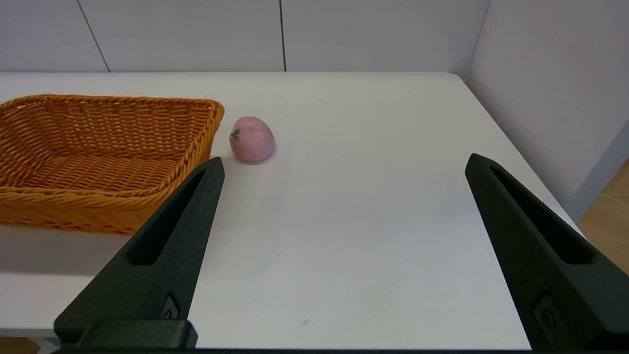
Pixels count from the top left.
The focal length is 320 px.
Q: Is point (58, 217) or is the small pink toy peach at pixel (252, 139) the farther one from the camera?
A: The small pink toy peach at pixel (252, 139)
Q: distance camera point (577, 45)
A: 15.0 inches
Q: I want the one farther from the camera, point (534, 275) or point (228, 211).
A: Point (228, 211)
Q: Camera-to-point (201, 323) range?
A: 10.2 inches
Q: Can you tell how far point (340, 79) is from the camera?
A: 25.5 inches
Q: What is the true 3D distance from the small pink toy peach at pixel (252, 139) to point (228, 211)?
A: 4.0 inches
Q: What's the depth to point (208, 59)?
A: 26.5 inches
